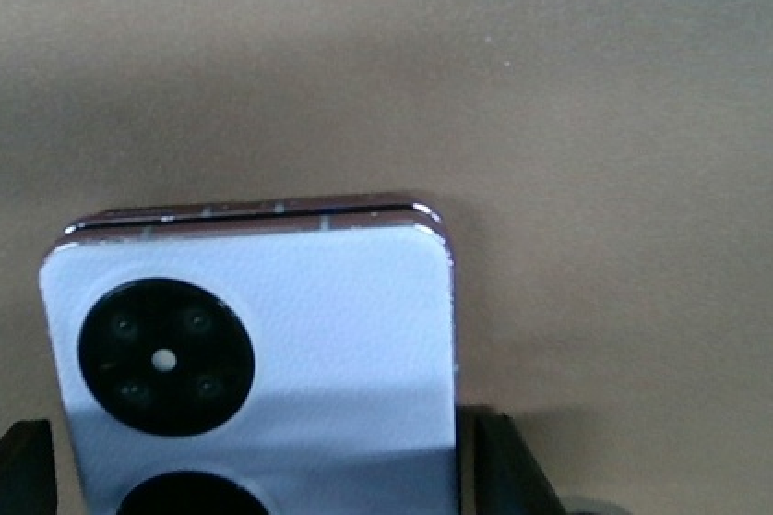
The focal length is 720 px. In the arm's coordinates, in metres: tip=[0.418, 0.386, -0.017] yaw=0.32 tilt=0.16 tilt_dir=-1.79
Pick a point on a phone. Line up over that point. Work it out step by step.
Phone: at (257, 351)
Going straight down, the gripper lands at: (265, 430)
Error right in the image: about 0.004 m
Error up in the image: about 0.039 m
Image right, in the arm's axes = (cos(yaw), sin(yaw)) = (cos(0.32), sin(0.32)) = (0.949, 0.315)
Image up, in the arm's axes = (-sin(yaw), cos(yaw)) = (-0.315, 0.949)
Move = error right * image right + error up * image up = 0.004 * (0.949, 0.315) + 0.039 * (-0.315, 0.949) = (-0.008, 0.038) m
New position = tip + move = (0.418, 0.386) + (-0.008, 0.038) = (0.410, 0.424) m
Distance to move = sqrt((-0.008)^2 + 0.038^2) = 0.039 m
Lined up to begin with (within 0.02 m)? 0.039 >= 0.02, so no
